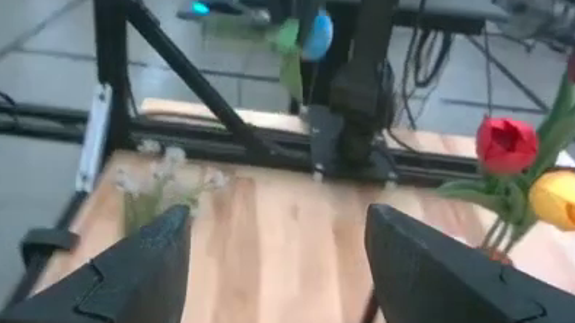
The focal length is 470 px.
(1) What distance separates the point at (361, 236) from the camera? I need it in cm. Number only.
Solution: 61.9
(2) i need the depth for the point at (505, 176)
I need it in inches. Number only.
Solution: 13.2
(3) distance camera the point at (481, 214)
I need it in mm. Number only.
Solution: 699
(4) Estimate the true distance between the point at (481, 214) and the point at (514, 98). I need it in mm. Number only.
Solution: 2968
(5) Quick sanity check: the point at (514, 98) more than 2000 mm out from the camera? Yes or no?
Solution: Yes
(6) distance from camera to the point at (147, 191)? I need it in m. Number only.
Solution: 0.603
